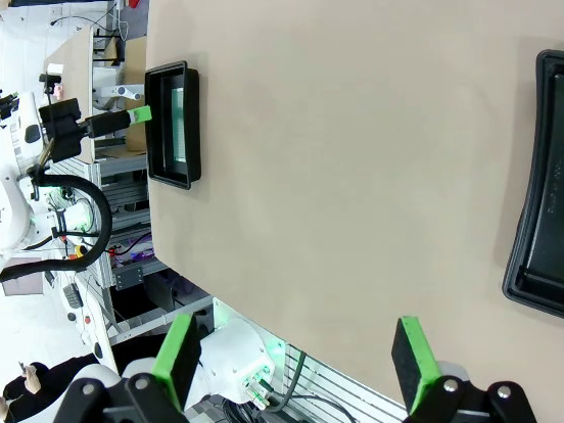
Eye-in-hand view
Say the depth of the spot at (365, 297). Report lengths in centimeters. 38.0 cm
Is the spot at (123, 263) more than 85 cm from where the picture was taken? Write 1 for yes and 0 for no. 1
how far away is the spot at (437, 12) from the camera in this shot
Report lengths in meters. 0.264 m
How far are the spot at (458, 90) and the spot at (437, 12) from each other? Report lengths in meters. 0.073 m
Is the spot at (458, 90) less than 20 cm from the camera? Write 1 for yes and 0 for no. 0
